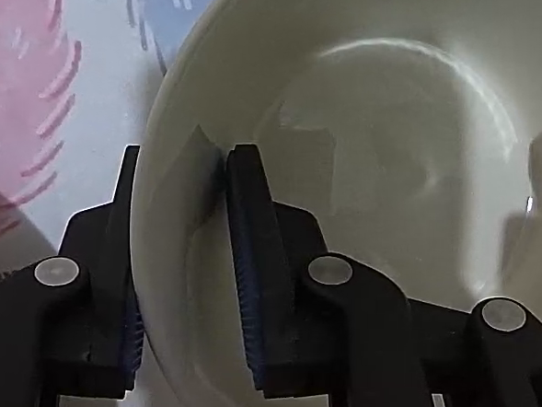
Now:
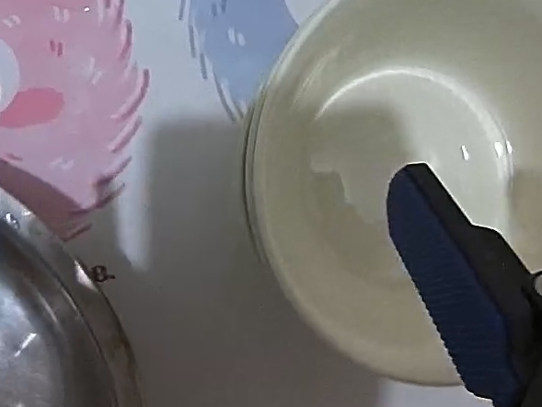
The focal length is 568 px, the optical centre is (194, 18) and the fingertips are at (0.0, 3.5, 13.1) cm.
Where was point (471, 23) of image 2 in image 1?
out of view
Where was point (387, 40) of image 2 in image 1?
[354, 6]
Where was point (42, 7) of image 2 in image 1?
out of view
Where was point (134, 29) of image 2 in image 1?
out of view
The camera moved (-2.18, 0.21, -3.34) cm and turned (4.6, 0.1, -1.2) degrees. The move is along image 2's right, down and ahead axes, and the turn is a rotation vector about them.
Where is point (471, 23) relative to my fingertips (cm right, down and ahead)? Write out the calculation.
Match in image 1: out of view, so can't triangulate
Depth ≈ 15.3 cm
Right of the camera ≈ 8.2 cm
Down from the camera ≈ 0.1 cm
From the fingertips = (right, down, depth) - fingertips = (8.2, 0.1, 15.3) - (0.0, 3.5, 13.1) = (8.2, -3.4, 2.2) cm
Between the fingers? no
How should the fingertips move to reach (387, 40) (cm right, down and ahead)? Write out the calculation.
Match in image 1: (354, 6)
Lens distortion: too large to triangulate
Depth ≈ 16.2 cm
Right of the camera ≈ 5.8 cm
Down from the camera ≈ 0.7 cm
From the fingertips = (right, down, depth) - fingertips = (5.8, 0.7, 16.2) - (0.0, 3.5, 13.1) = (5.8, -2.8, 3.1) cm
Between the fingers? no
